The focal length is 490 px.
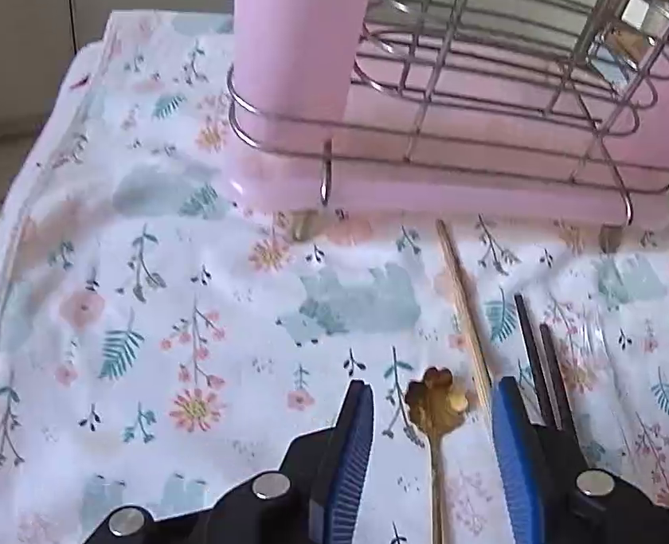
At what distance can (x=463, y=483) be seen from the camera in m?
0.180

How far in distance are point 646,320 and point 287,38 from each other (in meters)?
0.234

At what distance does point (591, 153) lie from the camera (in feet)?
0.773

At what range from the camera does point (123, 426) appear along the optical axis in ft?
0.586

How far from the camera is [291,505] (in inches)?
3.05

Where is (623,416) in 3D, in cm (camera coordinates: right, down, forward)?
(13.8, 7.3, 20.2)

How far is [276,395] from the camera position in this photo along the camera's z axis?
0.647 ft

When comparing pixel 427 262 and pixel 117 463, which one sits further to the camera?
pixel 427 262

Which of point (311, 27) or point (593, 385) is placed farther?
point (593, 385)

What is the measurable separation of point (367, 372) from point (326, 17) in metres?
0.147

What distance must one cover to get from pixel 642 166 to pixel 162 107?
0.949ft

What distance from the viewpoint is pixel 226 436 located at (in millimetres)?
183

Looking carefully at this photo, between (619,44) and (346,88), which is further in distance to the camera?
(619,44)

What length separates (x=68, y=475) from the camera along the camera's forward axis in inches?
6.33

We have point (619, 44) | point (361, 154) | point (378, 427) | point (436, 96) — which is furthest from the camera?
point (619, 44)

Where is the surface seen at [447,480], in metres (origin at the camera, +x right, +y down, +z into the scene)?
(0.043, 0.084, 0.181)

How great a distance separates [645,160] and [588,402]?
0.464 feet

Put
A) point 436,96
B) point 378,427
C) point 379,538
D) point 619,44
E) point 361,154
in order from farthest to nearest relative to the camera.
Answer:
1. point 619,44
2. point 436,96
3. point 361,154
4. point 378,427
5. point 379,538

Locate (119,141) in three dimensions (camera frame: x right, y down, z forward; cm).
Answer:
(-13.4, -7.7, 27.2)

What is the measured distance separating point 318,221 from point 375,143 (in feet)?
0.166

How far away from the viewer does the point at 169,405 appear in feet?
0.618

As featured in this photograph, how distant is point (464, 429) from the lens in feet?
0.640

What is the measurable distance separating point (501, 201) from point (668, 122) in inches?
4.19
